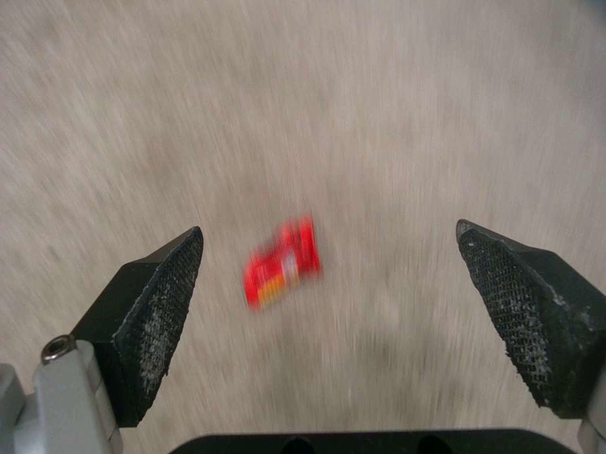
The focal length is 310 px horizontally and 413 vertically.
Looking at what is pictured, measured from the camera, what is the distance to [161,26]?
0.363 m

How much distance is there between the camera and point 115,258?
0.274 meters
